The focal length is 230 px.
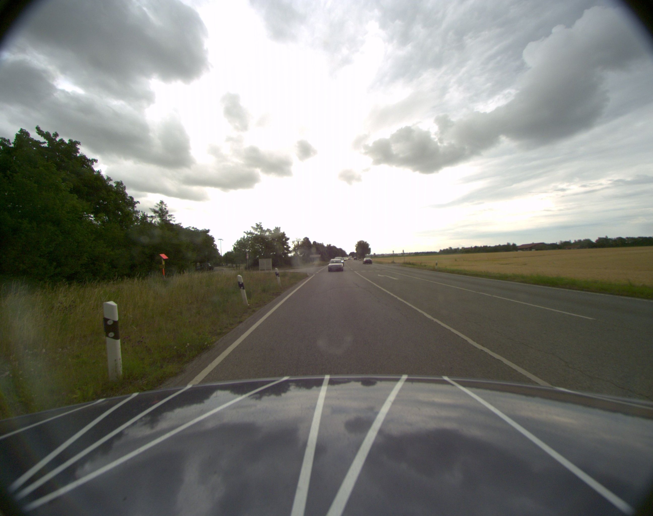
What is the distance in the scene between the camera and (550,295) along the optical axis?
9.20 metres

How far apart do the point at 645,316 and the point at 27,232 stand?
66.5ft

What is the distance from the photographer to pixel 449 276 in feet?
60.6

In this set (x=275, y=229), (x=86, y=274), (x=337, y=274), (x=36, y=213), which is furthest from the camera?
(x=275, y=229)

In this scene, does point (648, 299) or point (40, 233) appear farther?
point (40, 233)

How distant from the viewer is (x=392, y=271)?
24.5 m

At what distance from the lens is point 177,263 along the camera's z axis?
17952 millimetres

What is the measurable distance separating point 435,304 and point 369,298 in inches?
96.3

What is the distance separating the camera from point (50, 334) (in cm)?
463

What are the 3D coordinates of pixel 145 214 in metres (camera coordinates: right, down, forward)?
(-35.25, -8.97, 44.40)

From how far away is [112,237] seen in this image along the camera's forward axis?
553 inches

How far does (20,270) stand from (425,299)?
16544 millimetres

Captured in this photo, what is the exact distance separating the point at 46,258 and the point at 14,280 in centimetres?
129

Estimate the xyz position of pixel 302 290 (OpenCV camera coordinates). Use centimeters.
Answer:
(-133, 154, 1194)

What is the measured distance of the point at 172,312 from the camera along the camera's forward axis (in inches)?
296

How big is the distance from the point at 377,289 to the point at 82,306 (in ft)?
36.5

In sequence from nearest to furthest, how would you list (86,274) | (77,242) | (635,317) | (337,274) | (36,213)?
(635,317)
(36,213)
(77,242)
(86,274)
(337,274)

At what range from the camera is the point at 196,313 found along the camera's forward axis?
7600mm

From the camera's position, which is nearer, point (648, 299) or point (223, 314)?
point (223, 314)

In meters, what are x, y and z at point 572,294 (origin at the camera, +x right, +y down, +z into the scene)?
(9.74, 1.36, 9.12)

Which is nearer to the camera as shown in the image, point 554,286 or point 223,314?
point 223,314

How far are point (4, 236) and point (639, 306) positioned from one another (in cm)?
2201

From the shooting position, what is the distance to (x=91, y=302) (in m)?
7.79
